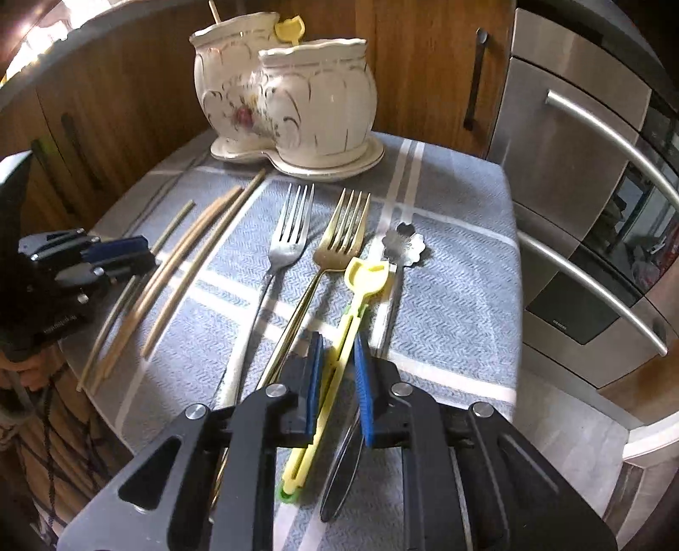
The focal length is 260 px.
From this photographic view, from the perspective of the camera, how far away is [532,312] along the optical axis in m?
0.430

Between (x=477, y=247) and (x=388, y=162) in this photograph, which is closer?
(x=477, y=247)

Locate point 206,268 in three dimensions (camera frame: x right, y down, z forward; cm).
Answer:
(-9.0, -0.6, 16.5)

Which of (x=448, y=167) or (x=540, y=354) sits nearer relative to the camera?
(x=448, y=167)

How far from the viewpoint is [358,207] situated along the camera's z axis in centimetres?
18.5

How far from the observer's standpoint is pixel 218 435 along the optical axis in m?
0.062

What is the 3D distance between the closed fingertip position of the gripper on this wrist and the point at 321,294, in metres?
0.035

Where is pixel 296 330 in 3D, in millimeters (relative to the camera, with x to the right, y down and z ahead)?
(-21, 28, 136)

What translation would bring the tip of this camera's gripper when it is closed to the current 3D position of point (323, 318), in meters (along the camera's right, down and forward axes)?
(-0.008, -0.014, 0.011)

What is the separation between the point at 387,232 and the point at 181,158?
11.55 inches

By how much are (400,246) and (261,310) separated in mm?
94

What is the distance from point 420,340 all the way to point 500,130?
1.044 ft

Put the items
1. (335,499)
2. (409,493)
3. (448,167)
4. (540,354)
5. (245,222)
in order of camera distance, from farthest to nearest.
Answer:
(540,354) > (448,167) > (245,222) > (335,499) > (409,493)

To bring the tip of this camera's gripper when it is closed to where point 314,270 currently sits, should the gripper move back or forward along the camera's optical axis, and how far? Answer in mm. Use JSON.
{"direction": "forward", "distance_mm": 30}

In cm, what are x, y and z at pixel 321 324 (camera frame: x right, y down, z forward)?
(-0.8, 2.5, 13.8)

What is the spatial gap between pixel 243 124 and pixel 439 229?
7.19 inches

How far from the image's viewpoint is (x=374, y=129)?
0.379 metres

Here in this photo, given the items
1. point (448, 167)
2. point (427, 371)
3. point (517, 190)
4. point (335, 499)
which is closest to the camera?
point (335, 499)

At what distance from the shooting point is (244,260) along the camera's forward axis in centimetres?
16.8

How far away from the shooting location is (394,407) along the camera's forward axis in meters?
0.073

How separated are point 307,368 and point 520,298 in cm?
14.1

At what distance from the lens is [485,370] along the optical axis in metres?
0.115

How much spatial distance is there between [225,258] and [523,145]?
375 mm

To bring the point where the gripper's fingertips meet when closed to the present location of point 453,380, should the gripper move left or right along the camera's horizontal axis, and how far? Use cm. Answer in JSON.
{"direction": "right", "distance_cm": 5.7}

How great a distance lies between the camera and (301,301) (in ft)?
0.474

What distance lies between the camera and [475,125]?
27.5 centimetres

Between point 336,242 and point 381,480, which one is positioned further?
point 336,242
